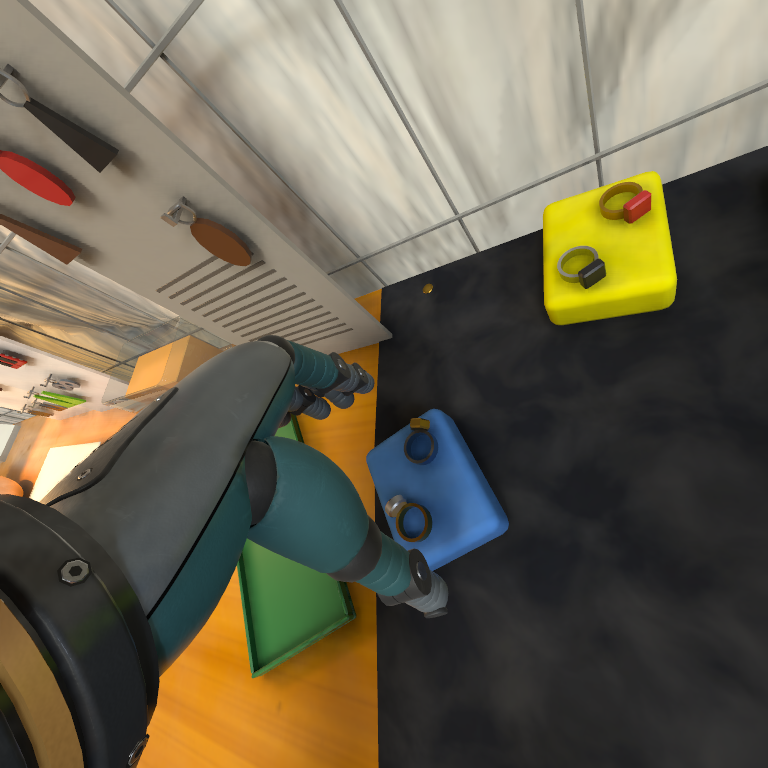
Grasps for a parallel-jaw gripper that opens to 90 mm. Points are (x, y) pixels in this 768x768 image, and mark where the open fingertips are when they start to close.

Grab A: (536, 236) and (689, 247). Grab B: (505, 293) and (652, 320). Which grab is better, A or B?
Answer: A

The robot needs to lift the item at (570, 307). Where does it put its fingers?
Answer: [[531, 273], [692, 235]]

